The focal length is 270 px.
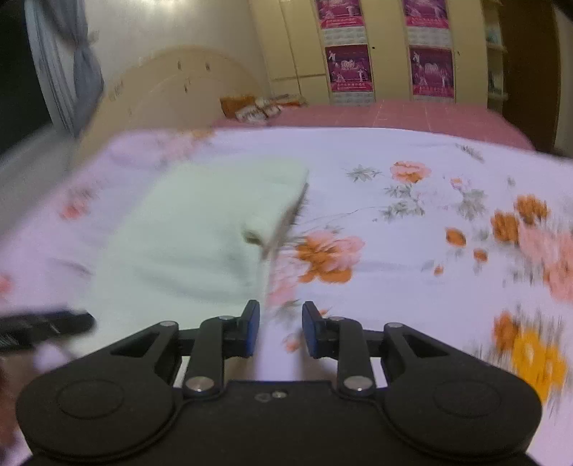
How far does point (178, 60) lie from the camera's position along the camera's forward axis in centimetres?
121.3

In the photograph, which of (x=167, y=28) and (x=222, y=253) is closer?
(x=222, y=253)

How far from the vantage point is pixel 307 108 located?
1.843m

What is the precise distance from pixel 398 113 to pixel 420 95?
0.868 meters

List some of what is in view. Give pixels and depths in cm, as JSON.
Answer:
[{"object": "cloth", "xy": [200, 229], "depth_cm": 24.2}, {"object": "cream curved headboard", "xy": [186, 89], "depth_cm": 131.8}]

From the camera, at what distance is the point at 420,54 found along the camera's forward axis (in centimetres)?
165.1

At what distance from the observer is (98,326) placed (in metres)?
0.154

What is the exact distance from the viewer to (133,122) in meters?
1.048

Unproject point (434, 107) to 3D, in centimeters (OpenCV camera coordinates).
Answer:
(94.8, -82.1, 142.5)

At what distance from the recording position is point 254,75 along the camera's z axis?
198.0 centimetres

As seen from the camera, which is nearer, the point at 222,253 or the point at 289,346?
the point at 289,346

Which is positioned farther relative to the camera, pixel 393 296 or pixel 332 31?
pixel 332 31

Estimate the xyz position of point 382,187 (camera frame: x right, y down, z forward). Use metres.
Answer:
(0.103, -0.050, 0.279)

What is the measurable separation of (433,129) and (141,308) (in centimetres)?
138.6

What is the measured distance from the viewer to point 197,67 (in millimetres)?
1357

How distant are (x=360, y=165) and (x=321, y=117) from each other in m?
1.442

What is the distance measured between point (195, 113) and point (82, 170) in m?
1.046

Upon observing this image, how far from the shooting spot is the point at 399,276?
18.4 cm
